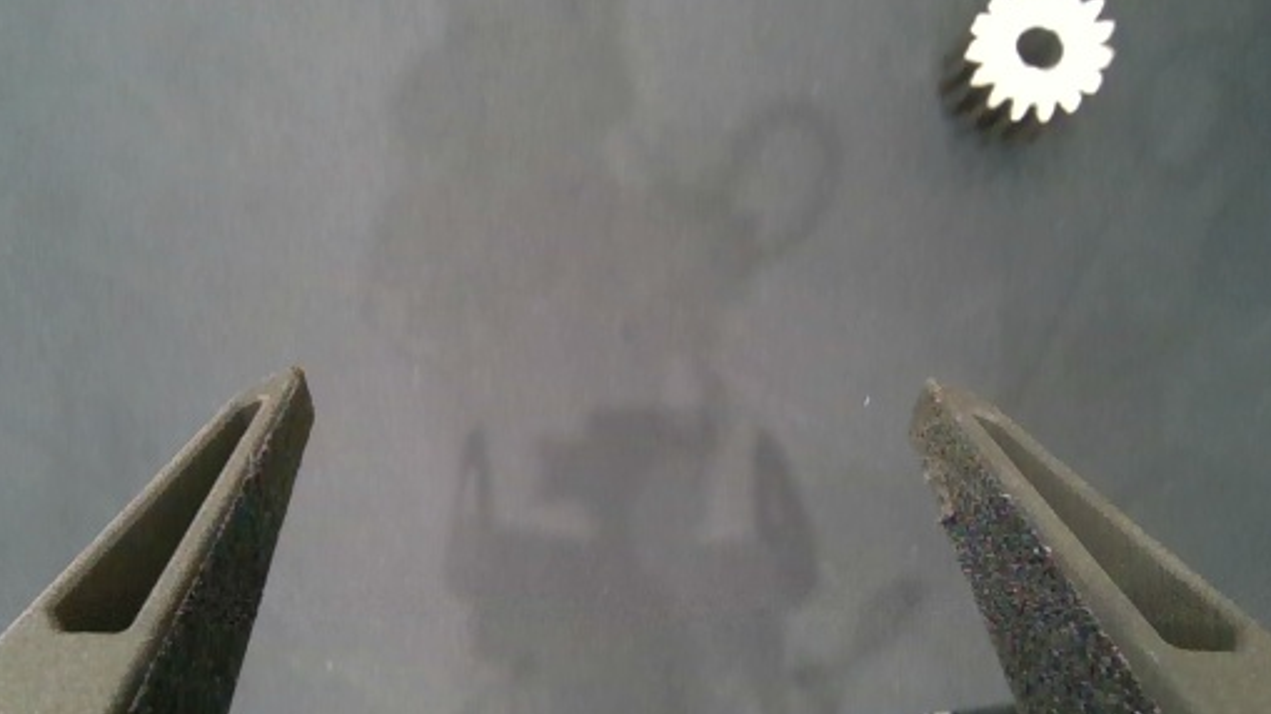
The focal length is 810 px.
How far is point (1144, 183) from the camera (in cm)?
27.2
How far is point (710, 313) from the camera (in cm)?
29.0
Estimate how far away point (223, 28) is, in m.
0.302
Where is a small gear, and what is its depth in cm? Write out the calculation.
Location: (1040, 53)
Opposite edges: (972, 33), (1098, 73)
Span in pixels = sqrt((1098 - 972)^2 + (73 - 33)^2) = 132 px
Real span ≈ 4.0 cm
Distance = focal length * real span / span in pixels = 810 * 4.0 / 132 = 24.5 cm
